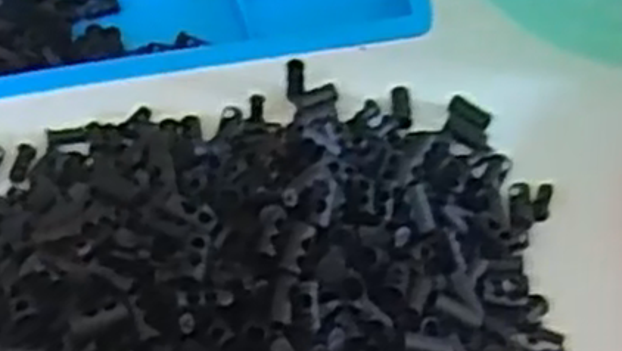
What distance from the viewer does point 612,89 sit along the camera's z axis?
471 millimetres

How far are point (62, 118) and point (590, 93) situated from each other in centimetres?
22.3

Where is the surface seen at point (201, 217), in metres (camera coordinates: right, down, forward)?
(-0.036, 0.014, 0.362)

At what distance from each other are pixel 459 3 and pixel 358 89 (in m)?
0.080

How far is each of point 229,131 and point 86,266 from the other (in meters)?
0.115

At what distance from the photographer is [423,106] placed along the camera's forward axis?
18.40 inches

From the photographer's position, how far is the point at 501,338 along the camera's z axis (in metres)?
0.382

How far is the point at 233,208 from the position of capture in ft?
1.211

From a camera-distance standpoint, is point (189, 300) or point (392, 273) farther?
point (392, 273)

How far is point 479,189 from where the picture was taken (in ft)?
1.414

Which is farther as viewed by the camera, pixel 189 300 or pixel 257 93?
pixel 257 93

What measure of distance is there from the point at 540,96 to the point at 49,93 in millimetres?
209

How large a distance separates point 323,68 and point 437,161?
0.073 m

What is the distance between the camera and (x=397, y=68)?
19.04 inches

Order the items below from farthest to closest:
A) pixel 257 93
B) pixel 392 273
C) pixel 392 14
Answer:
pixel 392 14 → pixel 257 93 → pixel 392 273

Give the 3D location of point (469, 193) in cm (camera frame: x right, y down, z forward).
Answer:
(6.1, 0.7, 42.7)

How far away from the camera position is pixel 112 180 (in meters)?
0.400

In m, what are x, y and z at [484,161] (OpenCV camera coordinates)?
(0.070, -0.006, 0.446)

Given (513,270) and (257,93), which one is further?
(257,93)

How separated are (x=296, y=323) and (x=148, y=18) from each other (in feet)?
0.736

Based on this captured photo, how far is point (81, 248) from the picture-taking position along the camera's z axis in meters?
0.352

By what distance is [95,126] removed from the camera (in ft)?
1.478

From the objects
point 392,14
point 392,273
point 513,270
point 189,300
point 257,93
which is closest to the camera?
point 189,300
